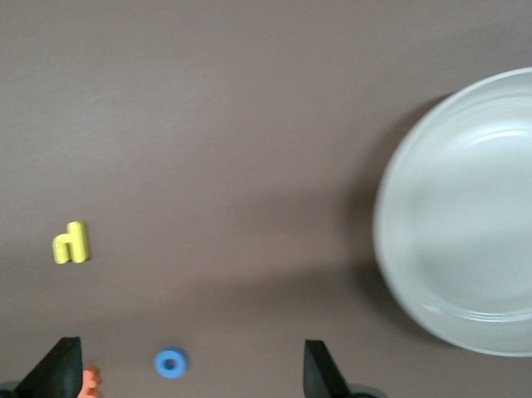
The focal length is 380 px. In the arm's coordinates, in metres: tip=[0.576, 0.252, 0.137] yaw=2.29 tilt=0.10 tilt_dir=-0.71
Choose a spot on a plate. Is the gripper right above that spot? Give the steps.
Plate: pixel (452, 224)
Where the gripper would land: (222, 263)
Gap right in the picture ≈ 0.171 m
Gap up in the picture ≈ 0.033 m
Picture right, in the arm's axes = (cos(yaw), sin(yaw)) = (cos(2.29), sin(2.29)) = (-0.659, 0.752)
Picture up, in the arm's axes = (-sin(yaw), cos(yaw)) = (-0.752, -0.659)
Move = gap right × picture right + gap up × picture up = 0.171 × (-0.659, 0.752) + 0.033 × (-0.752, -0.659) = (-0.138, 0.107) m
Target = tip + move = (0.576, 0.252) + (-0.138, 0.107) = (0.438, 0.359) m
Distance to move = √((-0.138)² + 0.107²) = 0.175 m
Lined up (within 0.02 m)? 0.175 ≥ 0.02, so no
